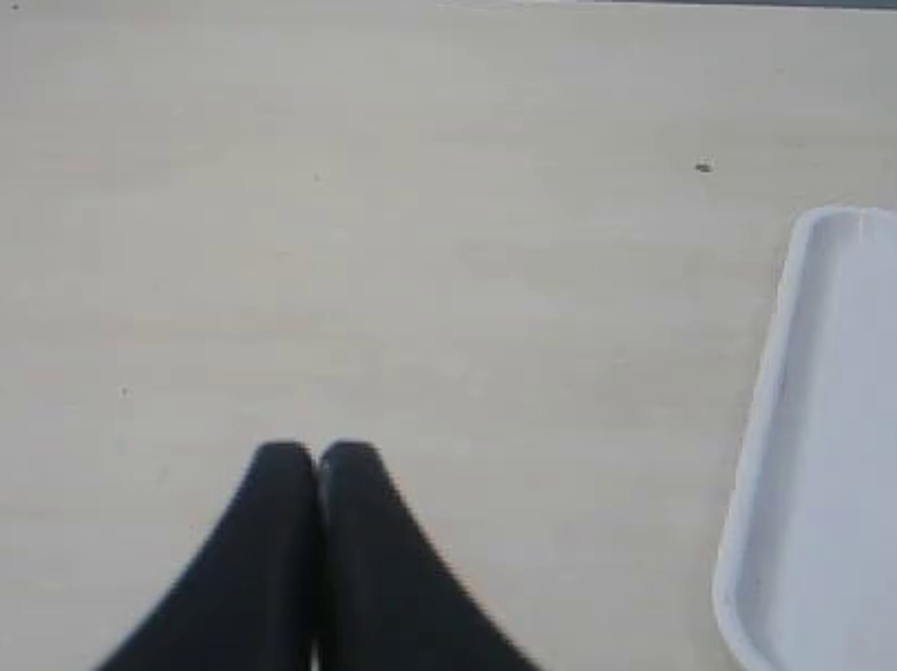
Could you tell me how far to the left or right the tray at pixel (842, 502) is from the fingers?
right 16 cm
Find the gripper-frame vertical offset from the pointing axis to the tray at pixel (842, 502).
down 13 cm
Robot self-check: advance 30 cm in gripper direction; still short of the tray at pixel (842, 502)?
no
